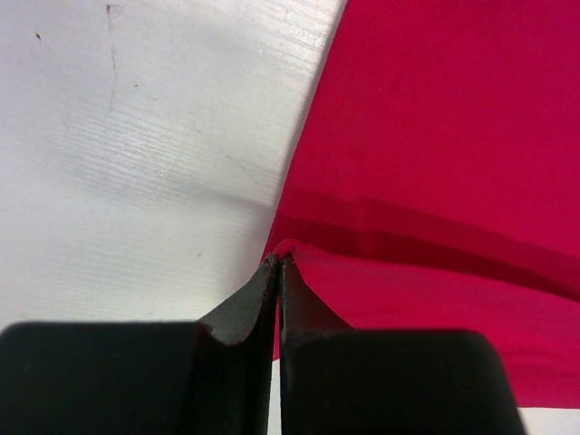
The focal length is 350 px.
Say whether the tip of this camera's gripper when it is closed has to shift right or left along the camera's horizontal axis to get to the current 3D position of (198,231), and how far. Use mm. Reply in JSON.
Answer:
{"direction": "left", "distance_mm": 41}

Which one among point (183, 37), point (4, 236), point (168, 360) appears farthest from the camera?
point (4, 236)

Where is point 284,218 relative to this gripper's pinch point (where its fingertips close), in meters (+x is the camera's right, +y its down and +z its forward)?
(0.002, -0.025, 0.034)

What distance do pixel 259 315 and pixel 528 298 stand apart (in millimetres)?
221

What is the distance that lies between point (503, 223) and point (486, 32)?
0.104 m

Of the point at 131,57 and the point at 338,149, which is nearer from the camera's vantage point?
the point at 131,57

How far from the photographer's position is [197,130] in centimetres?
15.7

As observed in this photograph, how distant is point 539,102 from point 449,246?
0.283 ft

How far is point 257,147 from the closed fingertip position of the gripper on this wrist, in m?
0.061

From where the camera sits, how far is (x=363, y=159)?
0.175 metres

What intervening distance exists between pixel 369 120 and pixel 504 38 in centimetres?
7.0

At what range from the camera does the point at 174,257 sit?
0.184 metres

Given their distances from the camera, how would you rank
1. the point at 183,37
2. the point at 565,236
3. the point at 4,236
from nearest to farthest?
1. the point at 183,37
2. the point at 4,236
3. the point at 565,236

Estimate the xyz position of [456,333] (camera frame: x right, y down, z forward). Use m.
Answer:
(0.016, 0.011, 0.035)

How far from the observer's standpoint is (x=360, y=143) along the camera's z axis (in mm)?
171

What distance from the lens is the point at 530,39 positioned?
160 millimetres

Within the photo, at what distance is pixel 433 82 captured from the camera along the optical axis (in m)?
0.163

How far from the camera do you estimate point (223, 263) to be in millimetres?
189

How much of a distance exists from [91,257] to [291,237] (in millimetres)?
102

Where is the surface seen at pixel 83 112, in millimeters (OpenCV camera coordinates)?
(-89, -45, 147)

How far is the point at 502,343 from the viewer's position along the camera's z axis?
0.248m

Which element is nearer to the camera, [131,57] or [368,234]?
[131,57]

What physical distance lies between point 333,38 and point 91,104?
0.345 feet

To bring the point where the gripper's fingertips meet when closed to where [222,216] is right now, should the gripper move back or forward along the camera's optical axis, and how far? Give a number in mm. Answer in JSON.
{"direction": "forward", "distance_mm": 29}

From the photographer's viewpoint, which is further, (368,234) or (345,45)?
(368,234)

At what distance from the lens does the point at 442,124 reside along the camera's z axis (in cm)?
17.3

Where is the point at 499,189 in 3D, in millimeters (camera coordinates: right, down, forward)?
(113, -17, 194)
